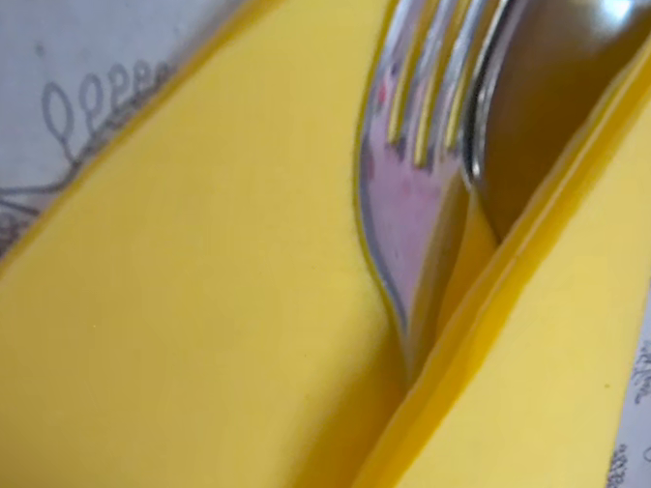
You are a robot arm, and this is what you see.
**Tell me the distance between the camera and the point at 50,433.
a) 0.149 m
b) 0.032 m
c) 0.069 m**
c

**Hey, which is nearer the camera, the point at 218,431 or the point at 572,272?
a) the point at 572,272
b) the point at 218,431**
b

**I want to know how far the point at 213,400 is from the camera.
a) 0.038 m
b) 0.165 m
c) 0.018 m
d) 0.079 m**
d

**Estimate the camera's range to the point at 293,113.
a) 0.245 m
b) 0.083 m
c) 0.423 m
d) 0.142 m**
b

